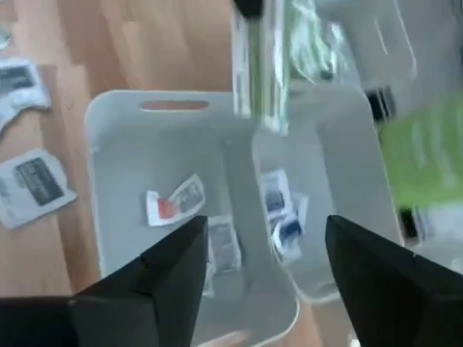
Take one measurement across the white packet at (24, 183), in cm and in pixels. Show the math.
Physical span: about 5.0 cm
Opposite edges: (12, 158), (41, 215)
Span in pixels = sqrt((41 - 12)^2 + (215 - 158)^2) = 64 px
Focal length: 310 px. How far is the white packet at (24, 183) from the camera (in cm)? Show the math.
Depth = focal length * physical span / span in pixels = 310 * 5.0 / 64 = 24.2 cm
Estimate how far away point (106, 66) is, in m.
0.295
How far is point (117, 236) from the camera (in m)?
0.265
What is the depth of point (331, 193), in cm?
38.2
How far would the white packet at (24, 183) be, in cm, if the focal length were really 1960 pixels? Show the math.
Depth = focal length * physical span / span in pixels = 1960 * 5.0 / 64 = 153.1 cm
